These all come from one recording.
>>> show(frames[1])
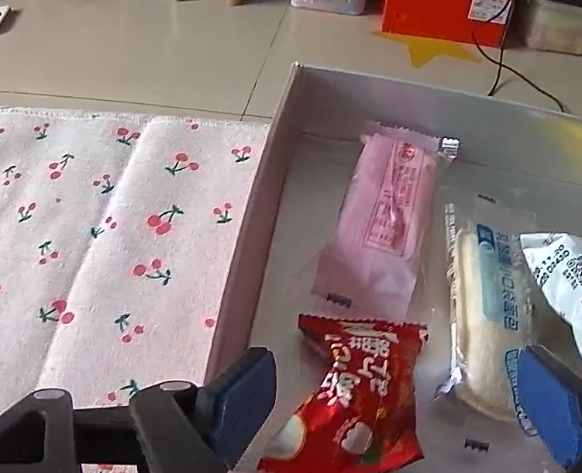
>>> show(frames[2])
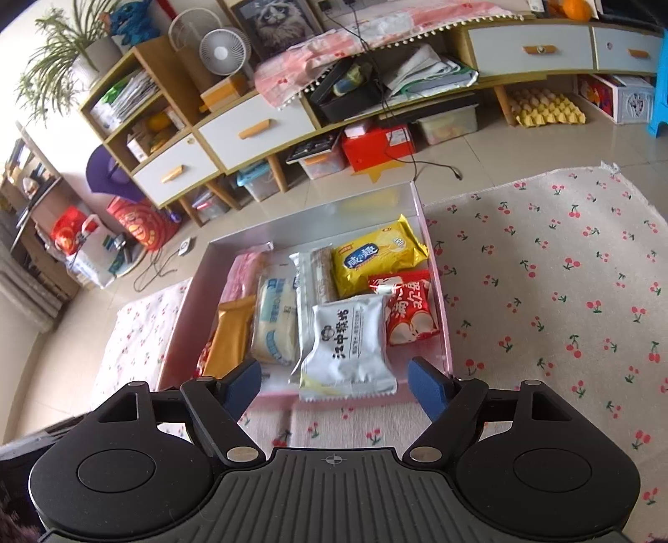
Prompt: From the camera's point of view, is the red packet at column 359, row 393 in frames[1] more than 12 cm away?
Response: Yep.

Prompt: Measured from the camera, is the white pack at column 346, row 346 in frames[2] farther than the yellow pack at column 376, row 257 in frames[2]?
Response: Nope.

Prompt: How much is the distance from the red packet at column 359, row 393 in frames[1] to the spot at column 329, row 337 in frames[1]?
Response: 2.7 cm.

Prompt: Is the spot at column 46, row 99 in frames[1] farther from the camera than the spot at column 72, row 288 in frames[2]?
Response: Nope.

